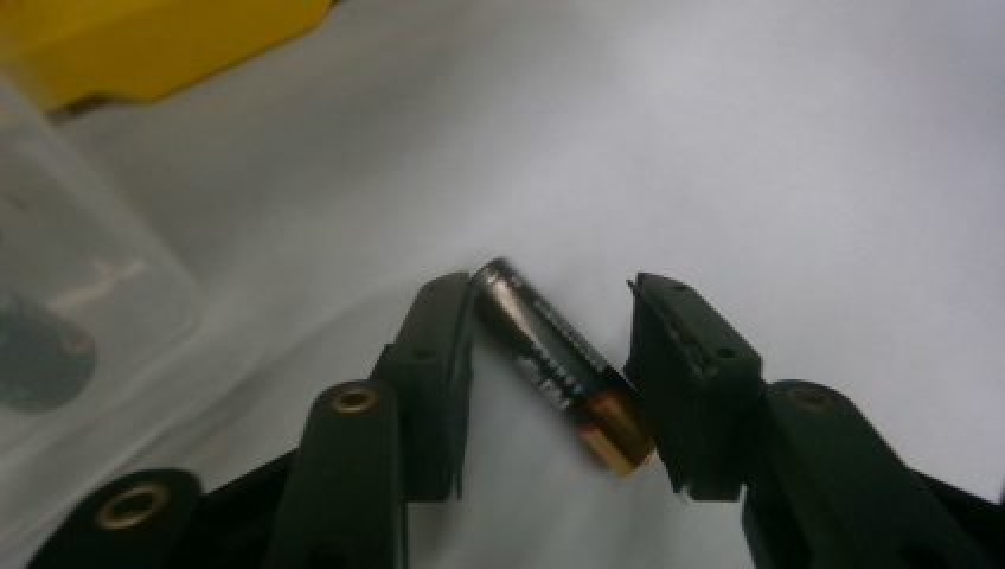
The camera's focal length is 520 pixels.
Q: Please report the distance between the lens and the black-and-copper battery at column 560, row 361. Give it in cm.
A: 9.7 cm
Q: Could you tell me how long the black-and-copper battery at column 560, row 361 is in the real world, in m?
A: 0.048 m
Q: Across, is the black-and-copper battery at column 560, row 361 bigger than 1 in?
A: No
